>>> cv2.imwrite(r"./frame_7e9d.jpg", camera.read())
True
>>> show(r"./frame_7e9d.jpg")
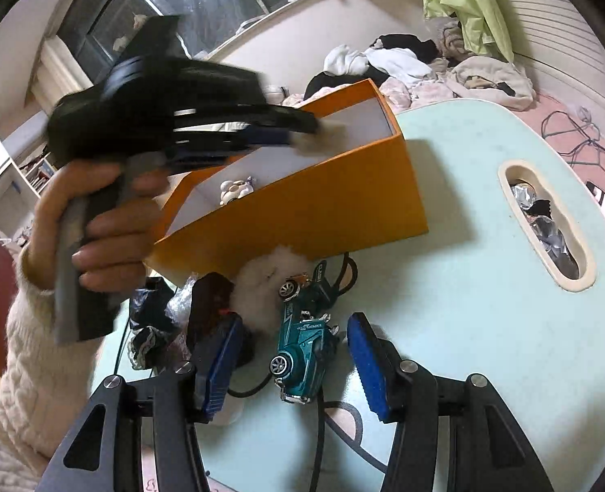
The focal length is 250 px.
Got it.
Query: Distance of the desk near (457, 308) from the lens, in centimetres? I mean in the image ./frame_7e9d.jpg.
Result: 10.3 centimetres
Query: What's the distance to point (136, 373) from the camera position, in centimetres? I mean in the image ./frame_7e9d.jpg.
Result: 20.2 centimetres
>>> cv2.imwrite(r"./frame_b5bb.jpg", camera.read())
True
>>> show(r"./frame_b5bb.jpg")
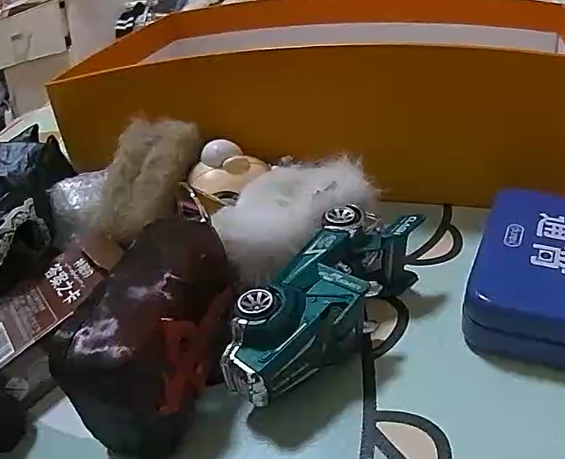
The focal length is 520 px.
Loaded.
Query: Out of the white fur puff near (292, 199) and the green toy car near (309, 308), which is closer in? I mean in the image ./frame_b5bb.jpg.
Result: the green toy car
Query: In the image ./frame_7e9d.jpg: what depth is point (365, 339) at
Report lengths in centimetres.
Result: 9.0 centimetres
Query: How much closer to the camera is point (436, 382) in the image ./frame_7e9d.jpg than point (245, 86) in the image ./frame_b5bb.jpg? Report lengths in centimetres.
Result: 12.7 centimetres
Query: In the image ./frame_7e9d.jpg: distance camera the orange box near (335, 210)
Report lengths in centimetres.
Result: 13.5 centimetres
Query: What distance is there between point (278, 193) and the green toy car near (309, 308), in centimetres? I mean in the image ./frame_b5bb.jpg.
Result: 5.7 centimetres
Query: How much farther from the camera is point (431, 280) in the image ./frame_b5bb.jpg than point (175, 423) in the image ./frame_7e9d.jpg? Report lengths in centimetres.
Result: 11.7 centimetres
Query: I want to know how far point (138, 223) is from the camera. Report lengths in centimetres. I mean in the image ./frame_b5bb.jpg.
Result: 17.7 centimetres
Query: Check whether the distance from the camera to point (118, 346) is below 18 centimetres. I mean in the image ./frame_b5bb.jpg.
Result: yes
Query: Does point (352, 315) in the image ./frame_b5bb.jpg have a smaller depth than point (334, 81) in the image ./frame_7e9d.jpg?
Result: yes
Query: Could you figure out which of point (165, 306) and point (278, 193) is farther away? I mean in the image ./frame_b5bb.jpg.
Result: point (278, 193)
